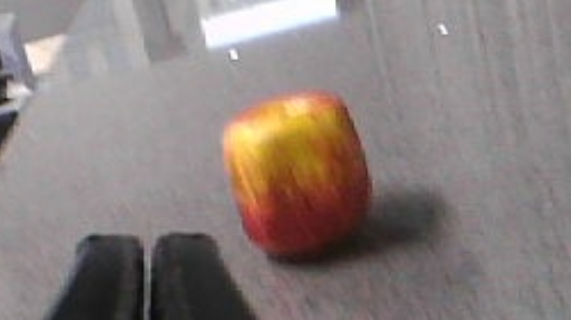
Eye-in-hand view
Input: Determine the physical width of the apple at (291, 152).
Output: 0.062 meters
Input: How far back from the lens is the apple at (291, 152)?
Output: 0.501 meters
